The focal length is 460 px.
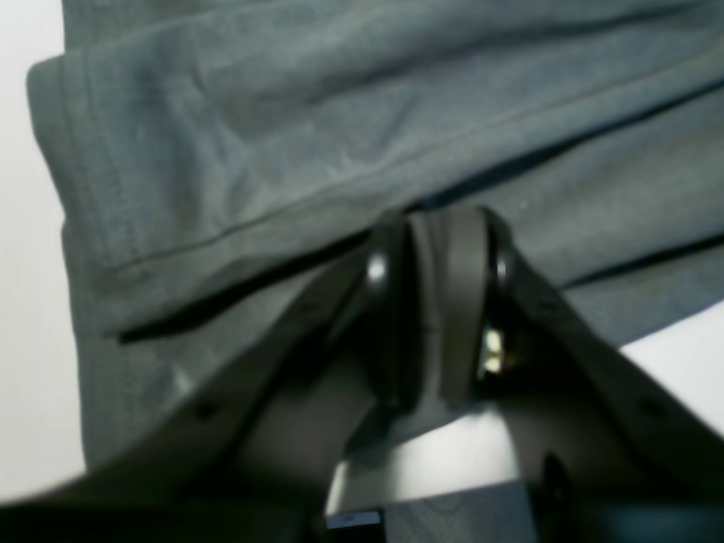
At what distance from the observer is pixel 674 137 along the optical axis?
108mm

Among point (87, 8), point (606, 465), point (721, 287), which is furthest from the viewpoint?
point (87, 8)

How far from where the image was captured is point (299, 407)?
7.6cm

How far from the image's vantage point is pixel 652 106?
0.356ft

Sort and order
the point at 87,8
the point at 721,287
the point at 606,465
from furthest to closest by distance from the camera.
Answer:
1. the point at 87,8
2. the point at 721,287
3. the point at 606,465

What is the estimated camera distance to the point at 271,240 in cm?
12.0

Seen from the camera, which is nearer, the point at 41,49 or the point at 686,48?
the point at 686,48

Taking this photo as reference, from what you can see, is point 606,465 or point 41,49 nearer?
point 606,465

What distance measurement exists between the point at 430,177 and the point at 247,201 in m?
0.048

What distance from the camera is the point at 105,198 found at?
12.7cm

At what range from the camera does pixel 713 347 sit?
0.372ft

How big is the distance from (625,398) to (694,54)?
10.3 centimetres

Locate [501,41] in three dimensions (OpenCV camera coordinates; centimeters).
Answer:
(3.6, -6.0, 11.5)

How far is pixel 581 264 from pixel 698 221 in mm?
31

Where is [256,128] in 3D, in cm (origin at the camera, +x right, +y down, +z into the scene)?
(-2.7, -3.8, 12.7)

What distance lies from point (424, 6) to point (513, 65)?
0.027m

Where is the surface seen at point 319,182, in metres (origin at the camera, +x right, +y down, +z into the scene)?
(-0.010, -0.023, 0.123)

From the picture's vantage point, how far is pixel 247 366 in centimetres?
7.4

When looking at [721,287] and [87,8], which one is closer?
[721,287]

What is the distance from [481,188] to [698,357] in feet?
0.248

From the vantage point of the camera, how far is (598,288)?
0.363 feet

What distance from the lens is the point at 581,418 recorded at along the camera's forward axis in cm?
6.5

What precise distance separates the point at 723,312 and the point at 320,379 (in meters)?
0.110
